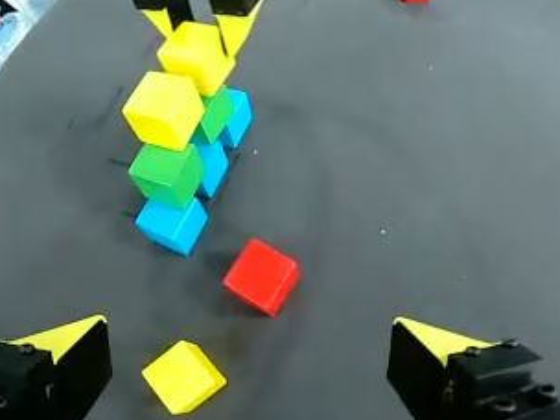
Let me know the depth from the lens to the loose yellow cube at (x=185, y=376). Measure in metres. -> Looks like 0.184 m.
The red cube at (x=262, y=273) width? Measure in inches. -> I'd put it at 1.4 in.
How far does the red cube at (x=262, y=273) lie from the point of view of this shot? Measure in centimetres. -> 20.7 cm.
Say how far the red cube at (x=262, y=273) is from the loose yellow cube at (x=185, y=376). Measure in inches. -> They're about 2.8 in apart.
